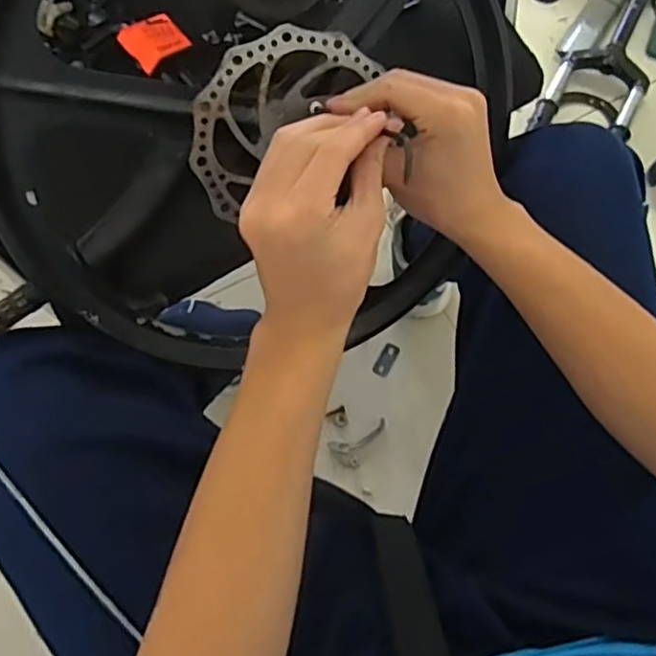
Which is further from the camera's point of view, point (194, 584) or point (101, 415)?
point (101, 415)

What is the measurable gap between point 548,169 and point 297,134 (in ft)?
0.666

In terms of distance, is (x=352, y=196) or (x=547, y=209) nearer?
(x=352, y=196)

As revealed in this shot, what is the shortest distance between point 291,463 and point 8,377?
0.192 m

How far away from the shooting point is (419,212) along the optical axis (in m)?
0.394

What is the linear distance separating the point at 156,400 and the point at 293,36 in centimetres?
26.1

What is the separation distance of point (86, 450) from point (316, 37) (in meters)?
0.304

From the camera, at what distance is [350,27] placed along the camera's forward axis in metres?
0.456

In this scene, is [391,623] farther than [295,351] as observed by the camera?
Yes

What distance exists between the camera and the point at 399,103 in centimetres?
35.2

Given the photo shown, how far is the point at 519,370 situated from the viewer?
1.575ft

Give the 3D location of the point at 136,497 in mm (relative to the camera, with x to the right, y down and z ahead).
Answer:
(-116, 98, 424)

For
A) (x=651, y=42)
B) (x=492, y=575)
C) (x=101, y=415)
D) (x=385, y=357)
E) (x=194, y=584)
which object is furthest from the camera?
(x=651, y=42)

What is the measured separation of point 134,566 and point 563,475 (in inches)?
11.28

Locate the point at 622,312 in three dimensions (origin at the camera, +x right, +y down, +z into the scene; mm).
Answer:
(182, -13, 386)

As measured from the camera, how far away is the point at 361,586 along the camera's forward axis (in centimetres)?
48.0

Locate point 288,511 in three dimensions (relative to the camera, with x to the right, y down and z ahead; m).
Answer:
(-0.018, 0.088, 0.349)

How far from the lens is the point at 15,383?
1.348 feet

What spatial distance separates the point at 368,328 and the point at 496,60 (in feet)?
0.848

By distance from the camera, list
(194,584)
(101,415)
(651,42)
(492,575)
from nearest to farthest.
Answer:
(194,584), (101,415), (492,575), (651,42)

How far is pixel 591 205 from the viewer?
0.433m

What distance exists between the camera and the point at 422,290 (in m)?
0.559

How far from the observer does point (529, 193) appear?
444mm
